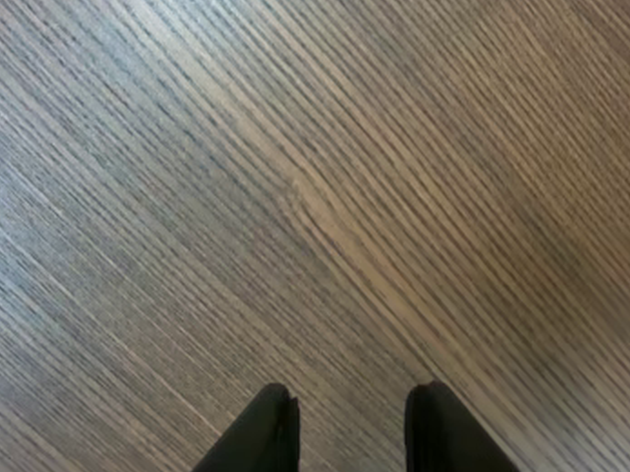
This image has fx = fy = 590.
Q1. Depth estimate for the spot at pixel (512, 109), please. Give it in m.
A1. 0.161 m

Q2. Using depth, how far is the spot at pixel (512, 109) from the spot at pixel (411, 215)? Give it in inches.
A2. 1.6 in

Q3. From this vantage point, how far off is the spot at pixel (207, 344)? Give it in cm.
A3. 17.0 cm

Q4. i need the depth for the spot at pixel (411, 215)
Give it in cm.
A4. 16.5 cm

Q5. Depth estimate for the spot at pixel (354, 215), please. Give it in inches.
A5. 6.5 in

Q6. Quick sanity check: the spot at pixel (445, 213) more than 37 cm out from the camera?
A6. no

